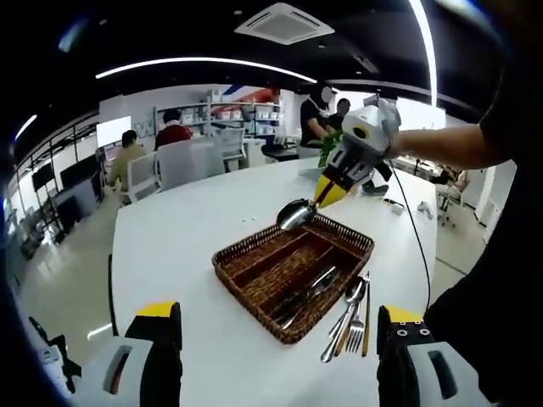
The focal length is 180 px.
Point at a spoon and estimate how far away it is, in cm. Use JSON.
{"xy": [297, 214], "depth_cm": 25.1}
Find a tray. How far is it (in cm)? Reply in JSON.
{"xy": [265, 269], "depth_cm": 40.2}
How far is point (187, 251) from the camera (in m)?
0.453
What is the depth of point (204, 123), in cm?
454.9
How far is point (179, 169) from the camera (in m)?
1.018
